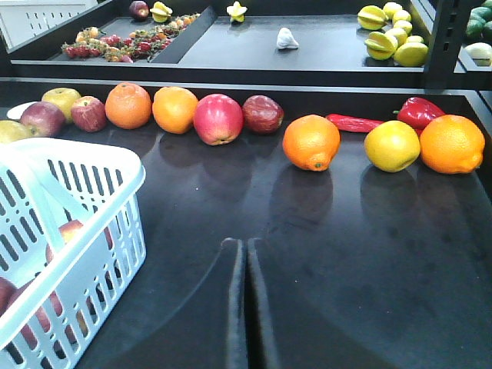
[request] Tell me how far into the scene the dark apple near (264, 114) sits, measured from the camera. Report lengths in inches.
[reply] About 27.8 inches.
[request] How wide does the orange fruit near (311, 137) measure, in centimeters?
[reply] About 8.8 centimeters.
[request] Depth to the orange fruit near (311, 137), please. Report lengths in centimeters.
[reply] About 59.6 centimeters.
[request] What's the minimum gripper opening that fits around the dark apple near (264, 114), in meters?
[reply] About 0.074 meters.
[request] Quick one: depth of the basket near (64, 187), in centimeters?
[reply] About 49.1 centimeters.
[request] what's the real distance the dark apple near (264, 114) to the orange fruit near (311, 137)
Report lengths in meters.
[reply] About 0.141 meters.
